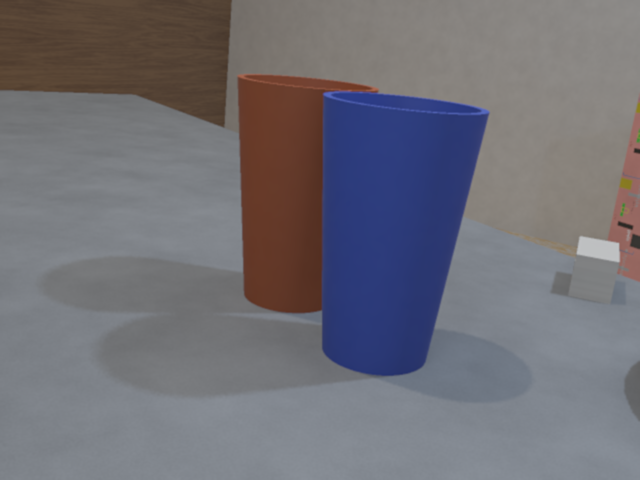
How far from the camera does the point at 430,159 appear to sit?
10.25 inches

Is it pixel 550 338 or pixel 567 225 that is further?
pixel 567 225

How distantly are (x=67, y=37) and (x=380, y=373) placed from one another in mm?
3511

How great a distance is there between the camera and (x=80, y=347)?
0.958 ft

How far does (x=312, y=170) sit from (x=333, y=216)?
46 millimetres

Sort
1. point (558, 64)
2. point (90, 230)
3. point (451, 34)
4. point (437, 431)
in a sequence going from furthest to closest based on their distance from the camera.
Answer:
1. point (451, 34)
2. point (558, 64)
3. point (90, 230)
4. point (437, 431)

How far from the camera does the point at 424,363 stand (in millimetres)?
307

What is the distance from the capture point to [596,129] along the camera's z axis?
327.9 centimetres

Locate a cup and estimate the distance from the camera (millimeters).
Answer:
(283, 188), 325 millimeters

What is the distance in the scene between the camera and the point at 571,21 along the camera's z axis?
10.671 feet

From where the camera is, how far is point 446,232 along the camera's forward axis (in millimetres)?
278

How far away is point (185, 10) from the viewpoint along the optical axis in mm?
4005

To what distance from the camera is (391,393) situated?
280mm

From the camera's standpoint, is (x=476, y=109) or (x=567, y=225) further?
(x=567, y=225)

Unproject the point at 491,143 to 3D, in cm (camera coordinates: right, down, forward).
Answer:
(85.8, -48.3, 356.7)

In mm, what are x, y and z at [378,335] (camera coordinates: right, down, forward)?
(23, 38, 286)

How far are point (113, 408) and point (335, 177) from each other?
11.7 centimetres

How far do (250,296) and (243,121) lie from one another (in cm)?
8.7
